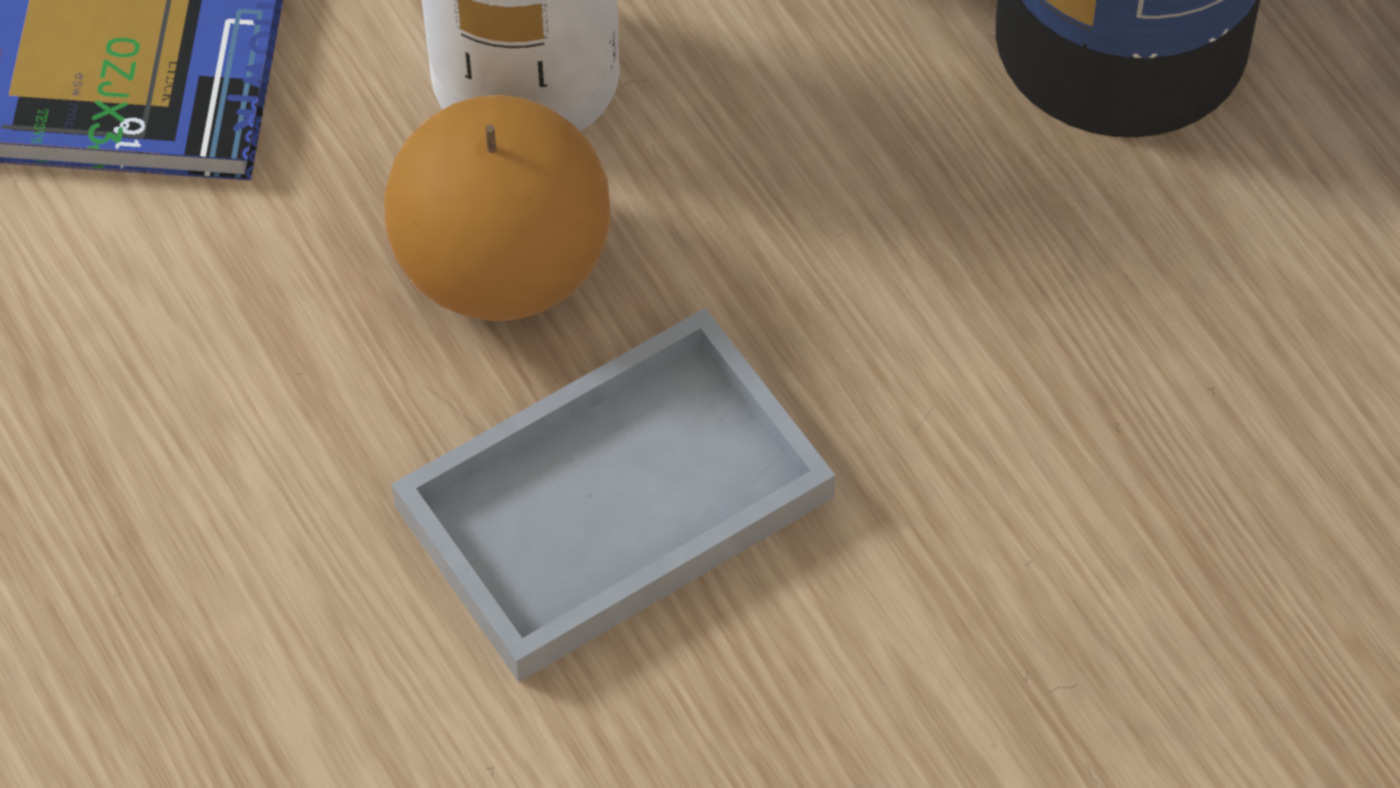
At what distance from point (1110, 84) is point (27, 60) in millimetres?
316

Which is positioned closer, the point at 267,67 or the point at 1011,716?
the point at 1011,716

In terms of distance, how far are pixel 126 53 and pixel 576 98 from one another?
5.29 inches

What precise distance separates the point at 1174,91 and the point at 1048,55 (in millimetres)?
38

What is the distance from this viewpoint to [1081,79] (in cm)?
107.3

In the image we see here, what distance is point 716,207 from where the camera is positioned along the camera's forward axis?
1.080 m

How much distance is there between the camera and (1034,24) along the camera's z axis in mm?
1068

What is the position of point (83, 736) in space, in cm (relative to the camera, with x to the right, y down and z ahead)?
(-16.4, 9.1, 99.5)

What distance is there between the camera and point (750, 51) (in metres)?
1.108

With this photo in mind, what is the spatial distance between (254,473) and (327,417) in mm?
26

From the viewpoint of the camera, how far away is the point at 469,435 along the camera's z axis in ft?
3.416

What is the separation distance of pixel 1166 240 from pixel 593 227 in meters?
0.169

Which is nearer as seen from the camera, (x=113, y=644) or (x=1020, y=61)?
(x=113, y=644)

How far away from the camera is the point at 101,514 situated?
1.029 metres

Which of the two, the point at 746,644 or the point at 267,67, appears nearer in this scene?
the point at 746,644

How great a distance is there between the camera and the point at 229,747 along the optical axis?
3.257 feet

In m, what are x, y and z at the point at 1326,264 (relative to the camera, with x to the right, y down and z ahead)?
(0.179, -0.037, 1.069)

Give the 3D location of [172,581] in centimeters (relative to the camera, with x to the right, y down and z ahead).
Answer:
(-14.4, 5.1, 101.8)

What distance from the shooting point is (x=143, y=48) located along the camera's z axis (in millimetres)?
1096

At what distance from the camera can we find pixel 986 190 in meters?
1.082
